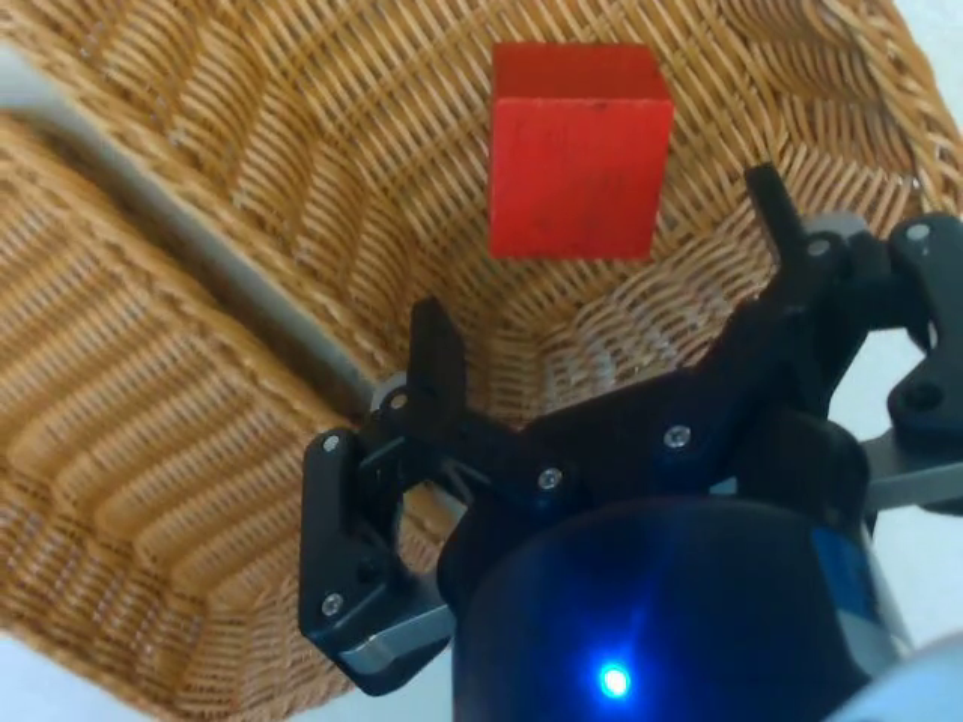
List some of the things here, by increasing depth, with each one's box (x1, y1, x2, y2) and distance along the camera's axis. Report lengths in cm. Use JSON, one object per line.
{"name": "red cube", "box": [489, 44, 674, 259], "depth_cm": 25.9}
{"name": "brown wicker basket", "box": [0, 0, 963, 421], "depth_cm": 32.1}
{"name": "brown wicker basket", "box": [0, 116, 346, 719], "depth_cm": 41.2}

